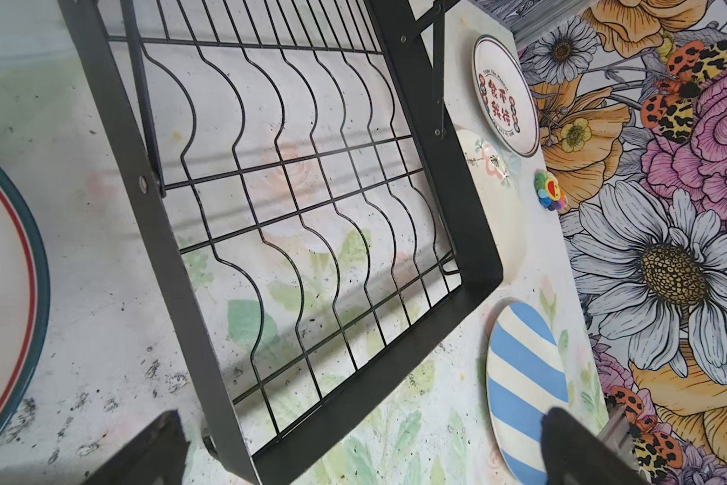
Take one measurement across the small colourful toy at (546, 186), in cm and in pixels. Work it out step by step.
Real span ≈ 7.1 cm
Endpoints: (540, 171), (557, 210)
Span in the image = sqrt((557 - 540)^2 + (210 - 171)^2) = 43 px
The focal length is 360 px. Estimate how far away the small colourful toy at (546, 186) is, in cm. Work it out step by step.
Depth = focal length * real span / span in the image = 360 * 7.1 / 43 = 59.4 cm
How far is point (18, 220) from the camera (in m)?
0.17
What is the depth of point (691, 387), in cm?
60.5
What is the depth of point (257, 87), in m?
0.29
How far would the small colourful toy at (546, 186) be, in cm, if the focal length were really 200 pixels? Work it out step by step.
Depth = focal length * real span / span in the image = 200 * 7.1 / 43 = 33.0 cm
